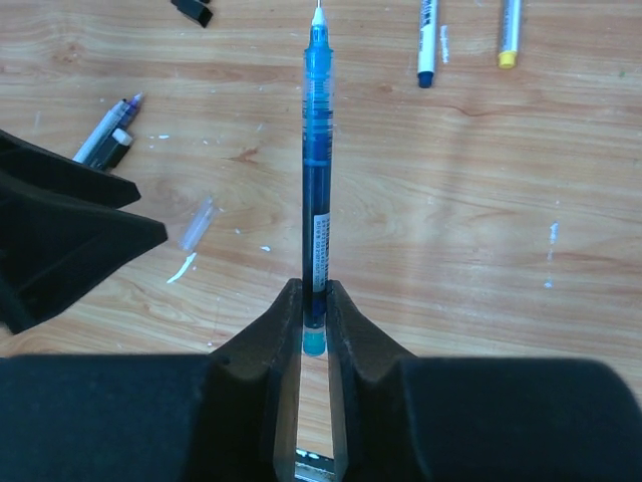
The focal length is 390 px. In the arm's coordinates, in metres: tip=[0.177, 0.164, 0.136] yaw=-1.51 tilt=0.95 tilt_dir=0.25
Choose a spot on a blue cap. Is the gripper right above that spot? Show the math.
Blue cap: pixel (424, 77)
Going straight down, the gripper lands at: (353, 277)
Gap right in the image ≈ 0.049 m
Gap up in the image ≈ 0.131 m
Image right, in the arm's axes = (cos(yaw), sin(yaw)) = (cos(-1.51), sin(-1.51)) = (0.061, -0.998)
Image up, in the arm's axes = (-sin(yaw), cos(yaw)) = (0.998, 0.061)
Move = gap right · image right + gap up · image up = 0.049 · (0.061, -0.998) + 0.131 · (0.998, 0.061) = (0.134, -0.041) m
Goal = tip + move = (0.177, 0.164) + (0.134, -0.041) = (0.311, 0.123) m
Length of the move = √(0.134² + (-0.041)²) = 0.140 m
Lined up (within 0.02 m)? 0.140 ≥ 0.02, so no
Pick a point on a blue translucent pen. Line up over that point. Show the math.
Blue translucent pen: pixel (317, 89)
Going straight down, the gripper lands at: (353, 277)
Gap right in the image ≈ 0.015 m (as if seen from straight overhead; perspective puts the point's pixel left of the landing spot)
Gap up in the image ≈ 0.061 m
Image right, in the arm's axes = (cos(yaw), sin(yaw)) = (cos(-1.51), sin(-1.51)) = (0.061, -0.998)
Image up, in the arm's axes = (-sin(yaw), cos(yaw)) = (0.998, 0.061)
Move = gap right · image right + gap up · image up = 0.015 · (0.061, -0.998) + 0.061 · (0.998, 0.061) = (0.062, -0.011) m
Goal = tip + move = (0.177, 0.164) + (0.062, -0.011) = (0.239, 0.153) m
Length of the move = √(0.062² + (-0.011)²) = 0.063 m
Lined up before the move (within 0.02 m)? 0.063 ≥ 0.02, so no
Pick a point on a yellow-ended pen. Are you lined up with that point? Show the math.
Yellow-ended pen: pixel (509, 47)
Going straight down, the gripper lands at: (353, 277)
Gap right in the image ≈ 0.101 m
Gap up in the image ≈ 0.144 m
Image right, in the arm's axes = (cos(yaw), sin(yaw)) = (cos(-1.51), sin(-1.51)) = (0.061, -0.998)
Image up, in the arm's axes = (-sin(yaw), cos(yaw)) = (0.998, 0.061)
Move = gap right · image right + gap up · image up = 0.101 · (0.061, -0.998) + 0.144 · (0.998, 0.061) = (0.150, -0.092) m
Goal = tip + move = (0.177, 0.164) + (0.150, -0.092) = (0.327, 0.072) m
Length of the move = √(0.150² + (-0.092)²) = 0.176 m
Lined up (within 0.02 m)? 0.176 ≥ 0.02, so no
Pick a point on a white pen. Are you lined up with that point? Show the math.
White pen: pixel (431, 20)
Going straight down, the gripper lands at: (353, 277)
Gap right in the image ≈ 0.054 m
Gap up in the image ≈ 0.169 m
Image right, in the arm's axes = (cos(yaw), sin(yaw)) = (cos(-1.51), sin(-1.51)) = (0.061, -0.998)
Image up, in the arm's axes = (-sin(yaw), cos(yaw)) = (0.998, 0.061)
Move = gap right · image right + gap up · image up = 0.054 · (0.061, -0.998) + 0.169 · (0.998, 0.061) = (0.172, -0.044) m
Goal = tip + move = (0.177, 0.164) + (0.172, -0.044) = (0.349, 0.120) m
Length of the move = √(0.172² + (-0.044)²) = 0.178 m
Lined up (within 0.02 m)? 0.178 ≥ 0.02, so no
